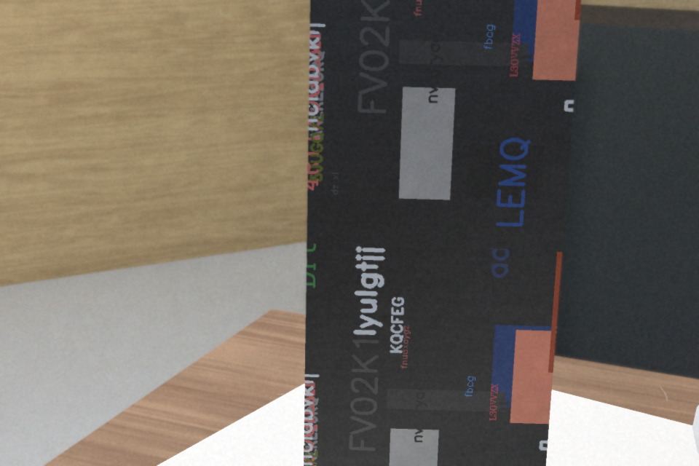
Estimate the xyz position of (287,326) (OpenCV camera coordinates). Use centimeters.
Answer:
(-3.0, 4.5, 57.6)

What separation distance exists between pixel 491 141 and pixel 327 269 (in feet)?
0.184

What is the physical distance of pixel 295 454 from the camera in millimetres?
444

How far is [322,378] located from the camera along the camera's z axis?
33.2cm

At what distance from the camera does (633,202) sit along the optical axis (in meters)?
2.305

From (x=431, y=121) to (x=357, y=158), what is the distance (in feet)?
0.072

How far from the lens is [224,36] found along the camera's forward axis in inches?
120.87

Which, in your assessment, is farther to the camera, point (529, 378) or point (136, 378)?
point (136, 378)

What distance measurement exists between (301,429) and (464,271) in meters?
0.164

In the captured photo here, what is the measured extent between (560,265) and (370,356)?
0.190 feet

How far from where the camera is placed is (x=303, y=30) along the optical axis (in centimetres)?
318.7

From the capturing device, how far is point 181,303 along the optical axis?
283.0 centimetres

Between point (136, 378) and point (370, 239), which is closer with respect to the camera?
point (370, 239)

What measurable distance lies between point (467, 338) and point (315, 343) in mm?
42

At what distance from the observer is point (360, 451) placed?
1.109ft

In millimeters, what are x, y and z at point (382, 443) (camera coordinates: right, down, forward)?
(9, 59, 337)

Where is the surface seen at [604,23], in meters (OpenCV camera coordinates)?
(0.487, -0.399, 2.272)

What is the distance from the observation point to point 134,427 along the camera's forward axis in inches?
18.28

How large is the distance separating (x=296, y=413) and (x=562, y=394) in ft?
0.375

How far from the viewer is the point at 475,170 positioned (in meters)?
0.315
